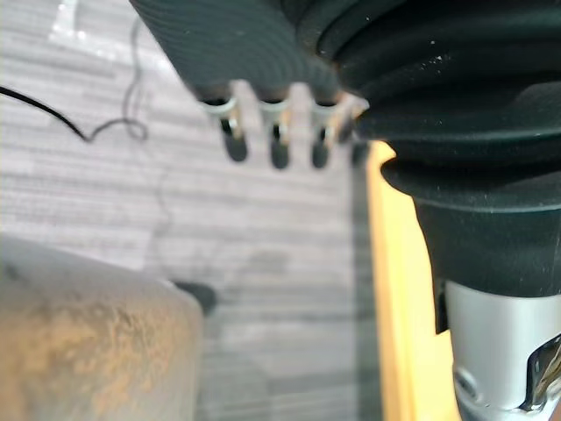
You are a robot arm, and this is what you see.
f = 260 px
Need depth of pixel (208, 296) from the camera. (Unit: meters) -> ~0.50 m.
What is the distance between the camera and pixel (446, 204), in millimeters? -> ~62 mm.
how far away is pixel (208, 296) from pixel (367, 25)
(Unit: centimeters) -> ~51 cm.
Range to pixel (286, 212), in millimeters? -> ~603 mm.
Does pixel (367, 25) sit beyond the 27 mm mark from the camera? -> Yes.
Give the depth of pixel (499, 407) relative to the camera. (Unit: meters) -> ~0.08 m.
